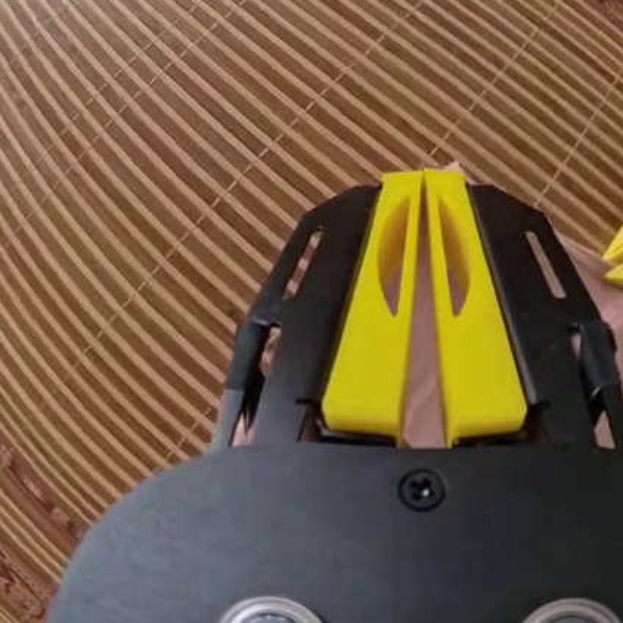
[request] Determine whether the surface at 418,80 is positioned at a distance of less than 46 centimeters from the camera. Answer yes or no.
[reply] yes
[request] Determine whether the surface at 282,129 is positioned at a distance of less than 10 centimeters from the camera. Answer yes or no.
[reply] no
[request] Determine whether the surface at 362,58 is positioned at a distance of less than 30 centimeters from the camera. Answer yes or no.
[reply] yes
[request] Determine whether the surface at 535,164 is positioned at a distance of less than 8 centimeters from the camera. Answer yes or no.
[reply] no
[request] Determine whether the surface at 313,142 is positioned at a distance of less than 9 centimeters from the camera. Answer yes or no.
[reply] no
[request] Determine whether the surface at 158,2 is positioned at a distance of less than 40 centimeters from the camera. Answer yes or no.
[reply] yes
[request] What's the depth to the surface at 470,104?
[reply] 20.3 centimeters
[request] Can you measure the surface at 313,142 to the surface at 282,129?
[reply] 1.9 centimeters
